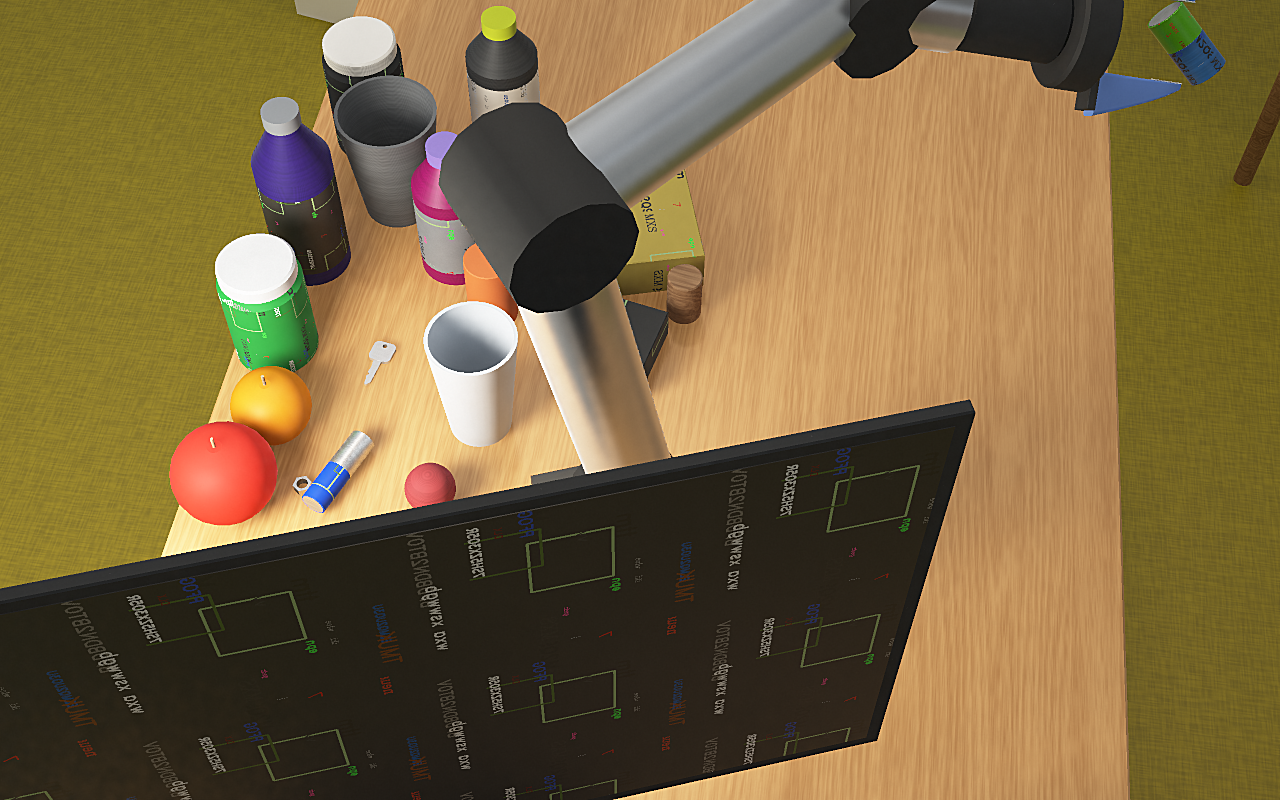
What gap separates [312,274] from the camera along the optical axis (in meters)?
1.421

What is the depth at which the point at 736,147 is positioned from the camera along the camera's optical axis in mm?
1531

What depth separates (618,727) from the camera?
0.977 m

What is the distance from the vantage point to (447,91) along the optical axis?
157.1cm

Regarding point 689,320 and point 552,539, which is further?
point 689,320

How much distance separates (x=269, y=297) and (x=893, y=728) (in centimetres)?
57.5

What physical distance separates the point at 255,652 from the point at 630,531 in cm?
19.1

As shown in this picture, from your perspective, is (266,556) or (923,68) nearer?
(266,556)

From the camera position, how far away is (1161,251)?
2.475 meters

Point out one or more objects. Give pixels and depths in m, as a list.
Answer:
- battery (338, 471): 1.299 m
- cup (473, 350): 1.320 m

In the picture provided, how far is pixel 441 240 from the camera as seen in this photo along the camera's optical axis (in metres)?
1.387

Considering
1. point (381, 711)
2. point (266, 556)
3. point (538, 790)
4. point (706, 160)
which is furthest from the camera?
point (706, 160)

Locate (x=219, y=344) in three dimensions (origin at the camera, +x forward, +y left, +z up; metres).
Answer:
(2.361, 0.597, 0.079)

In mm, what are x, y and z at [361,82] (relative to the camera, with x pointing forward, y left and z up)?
(1417, 237, 270)

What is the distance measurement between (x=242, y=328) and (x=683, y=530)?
0.625 m

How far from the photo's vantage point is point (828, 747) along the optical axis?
3.545ft

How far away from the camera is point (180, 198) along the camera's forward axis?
2.521m

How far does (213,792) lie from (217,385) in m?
1.463
